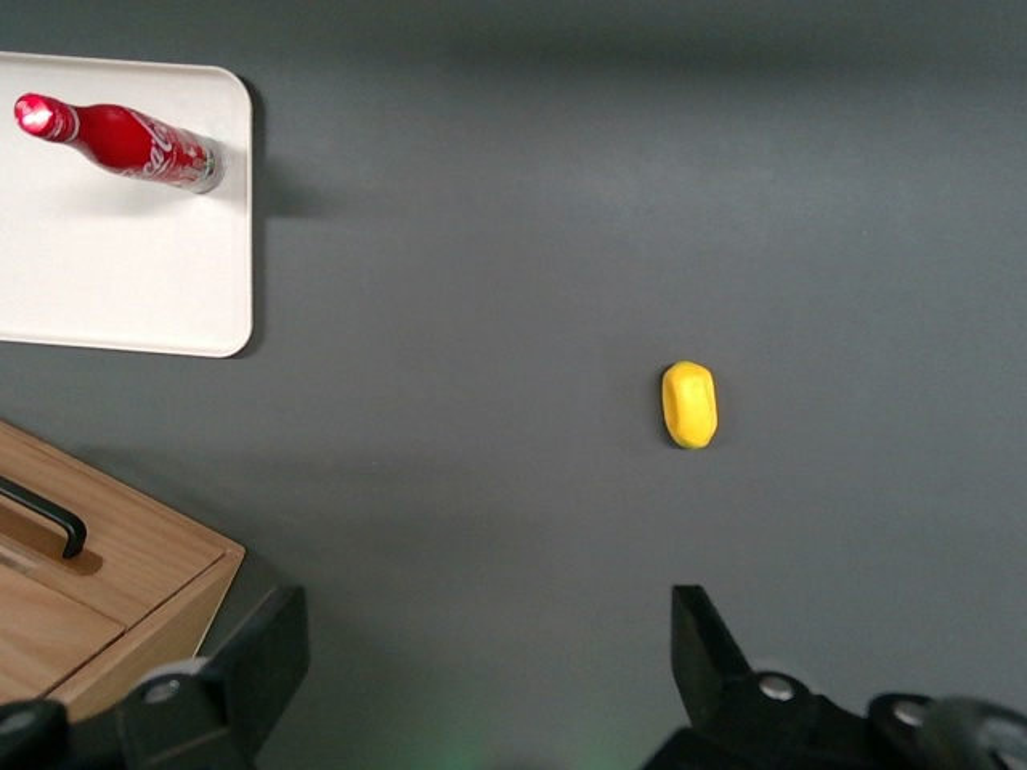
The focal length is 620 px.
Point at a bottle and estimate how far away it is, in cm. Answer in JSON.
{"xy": [122, 140], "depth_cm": 45.4}
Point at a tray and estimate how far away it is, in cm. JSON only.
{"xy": [116, 263], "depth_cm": 59.9}
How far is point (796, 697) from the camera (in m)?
0.09
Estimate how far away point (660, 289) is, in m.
0.59
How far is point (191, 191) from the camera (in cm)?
57.6
